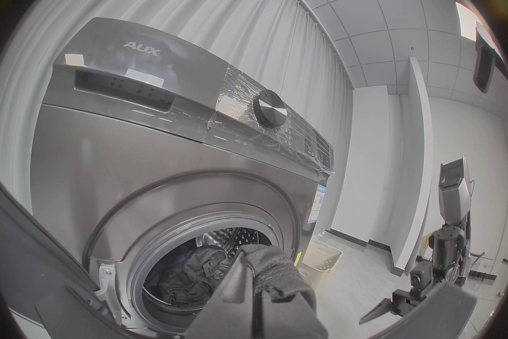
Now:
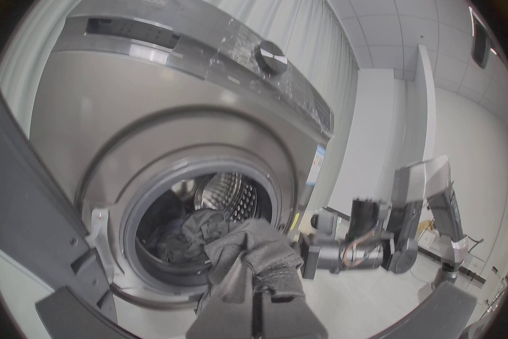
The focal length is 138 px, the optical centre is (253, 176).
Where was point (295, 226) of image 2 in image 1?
[298, 262]
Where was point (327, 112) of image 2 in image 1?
[327, 149]
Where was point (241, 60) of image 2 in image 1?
[239, 116]
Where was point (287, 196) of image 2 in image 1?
[289, 238]
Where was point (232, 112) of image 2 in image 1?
[233, 171]
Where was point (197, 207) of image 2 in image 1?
[198, 245]
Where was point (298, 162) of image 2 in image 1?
[299, 205]
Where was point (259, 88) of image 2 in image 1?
[258, 144]
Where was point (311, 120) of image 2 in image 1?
[310, 163]
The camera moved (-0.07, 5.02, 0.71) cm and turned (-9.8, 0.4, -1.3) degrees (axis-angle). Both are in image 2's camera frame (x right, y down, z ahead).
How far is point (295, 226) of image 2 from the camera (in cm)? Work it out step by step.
In image 1: (298, 262)
Lens distortion: too large to triangulate
Estimated depth ≈ 41.0 cm
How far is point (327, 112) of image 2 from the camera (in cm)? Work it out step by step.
In image 1: (327, 149)
Lens distortion: too large to triangulate
Estimated depth ≈ 33.4 cm
